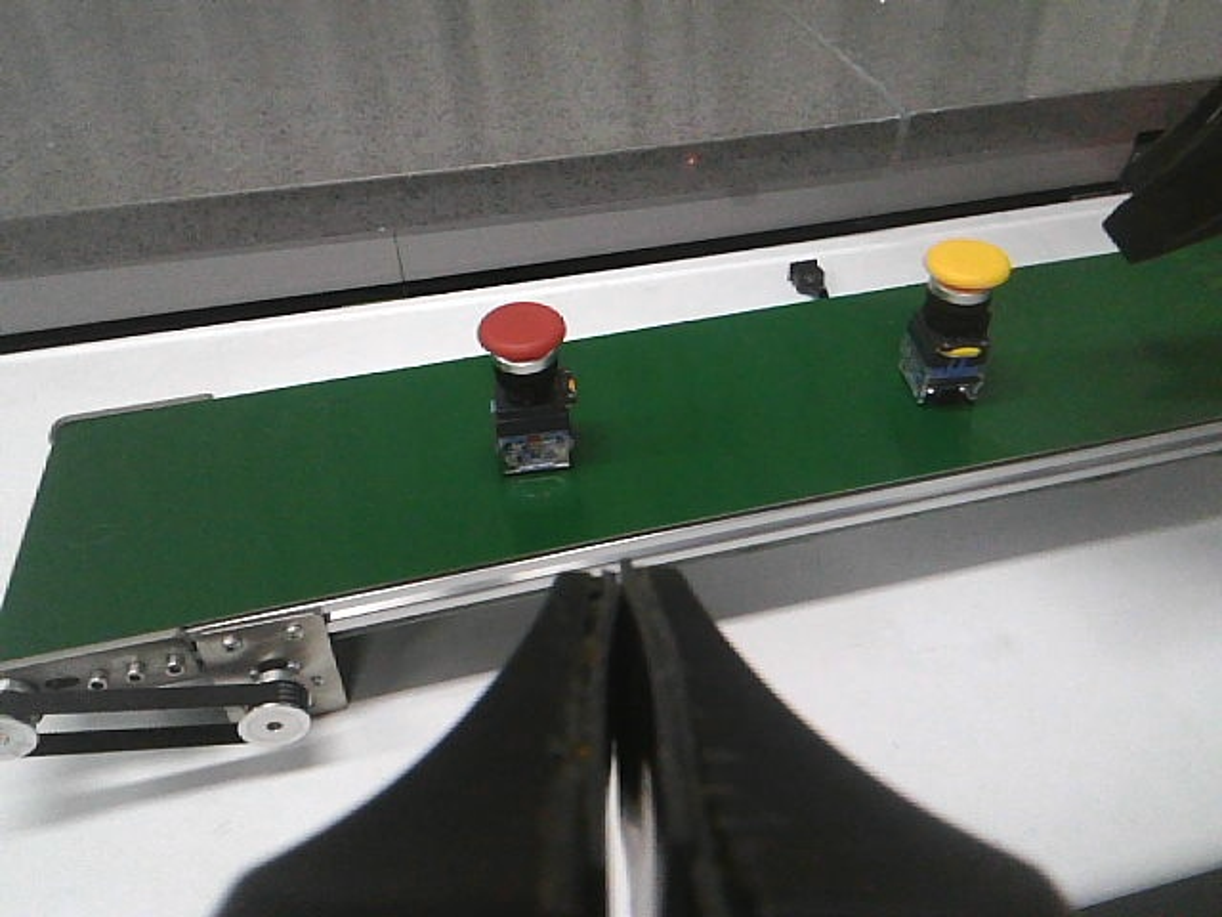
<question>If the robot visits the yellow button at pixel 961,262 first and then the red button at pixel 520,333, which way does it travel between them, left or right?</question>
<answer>Left</answer>
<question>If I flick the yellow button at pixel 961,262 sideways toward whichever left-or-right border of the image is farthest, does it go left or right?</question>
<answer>Left</answer>
